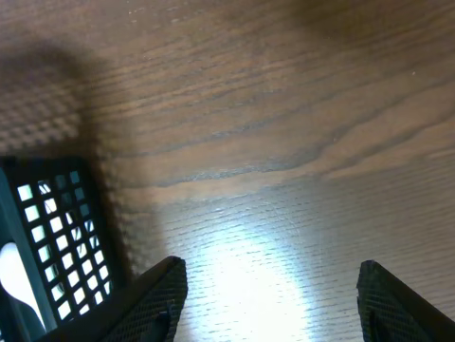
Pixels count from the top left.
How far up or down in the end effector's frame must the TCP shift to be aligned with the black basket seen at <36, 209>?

0.021 meters down

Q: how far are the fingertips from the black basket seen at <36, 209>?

0.155 meters

